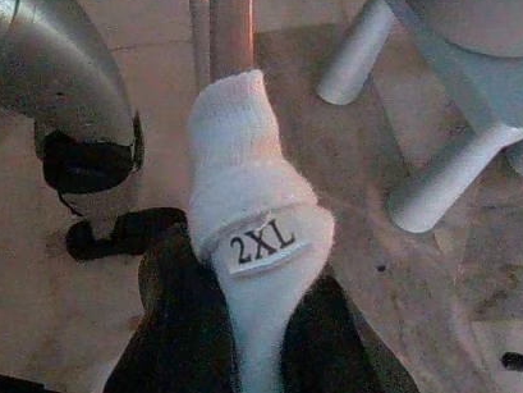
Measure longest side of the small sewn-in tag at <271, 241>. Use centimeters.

1.2 cm.

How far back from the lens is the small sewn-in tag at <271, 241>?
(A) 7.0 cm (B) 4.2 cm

A

